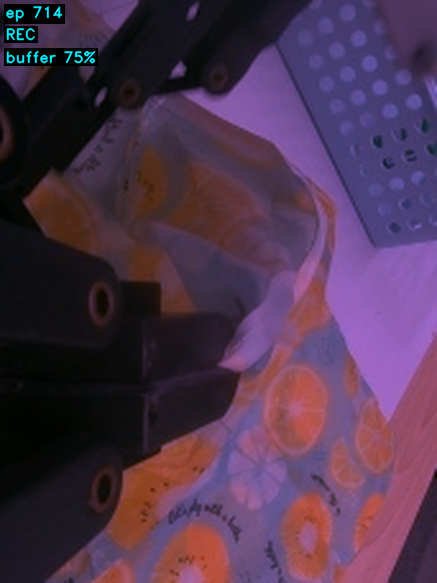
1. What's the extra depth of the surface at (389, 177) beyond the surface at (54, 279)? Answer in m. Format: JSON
{"result_m": 0.289}
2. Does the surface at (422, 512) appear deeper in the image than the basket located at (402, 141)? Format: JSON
{"result": true}
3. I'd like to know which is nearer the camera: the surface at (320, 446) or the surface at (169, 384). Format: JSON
{"result": "surface at (169, 384)"}
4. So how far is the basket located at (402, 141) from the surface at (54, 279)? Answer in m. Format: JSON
{"result_m": 0.311}
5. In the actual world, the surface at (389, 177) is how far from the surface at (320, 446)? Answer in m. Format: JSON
{"result_m": 0.172}
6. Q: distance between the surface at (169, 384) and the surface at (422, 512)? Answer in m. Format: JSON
{"result_m": 1.721}
